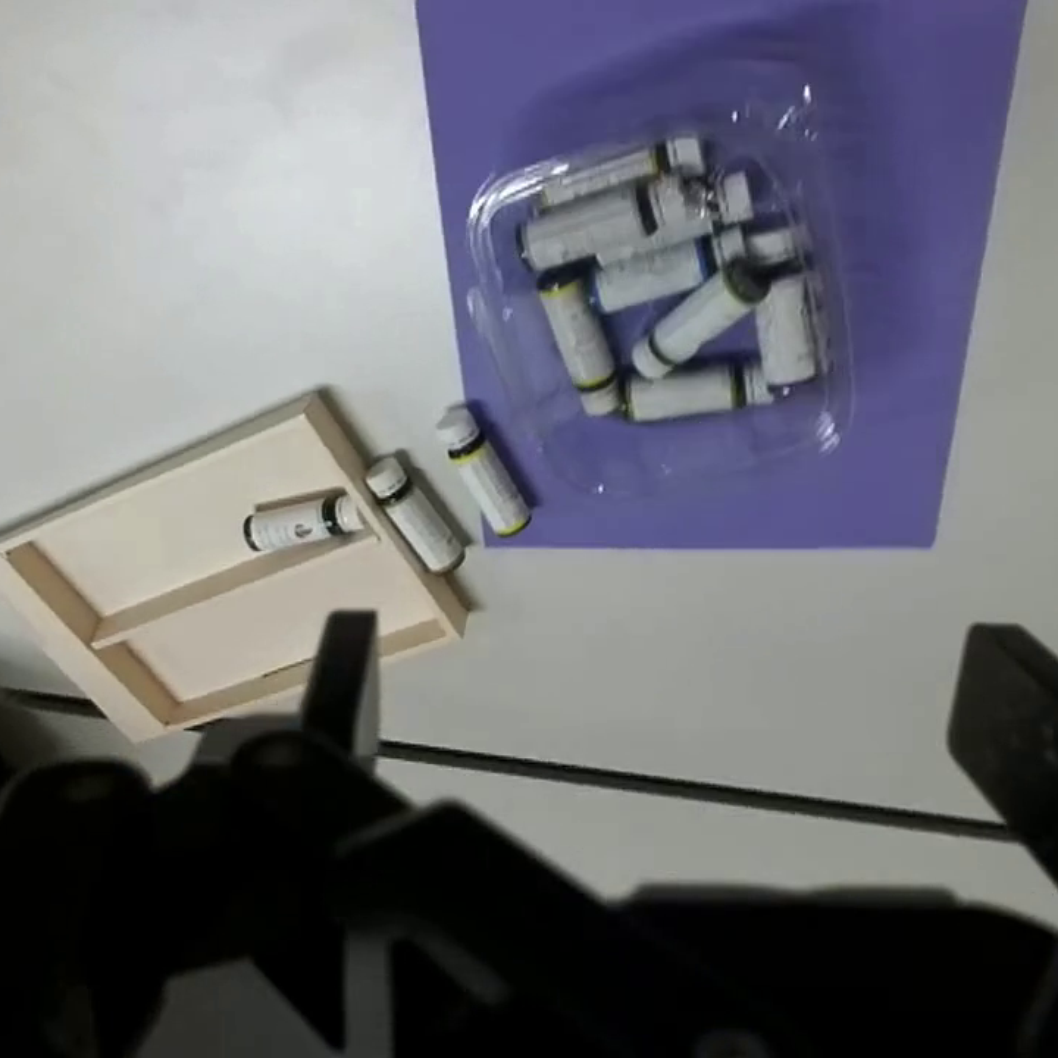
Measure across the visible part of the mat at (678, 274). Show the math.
True span ≈ 26.1 cm
Endpoints: (448, 274), (979, 274)
Span in pixels = 979 - 448 = 531 px
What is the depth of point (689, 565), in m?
0.654
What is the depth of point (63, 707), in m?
0.828
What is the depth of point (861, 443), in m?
0.585
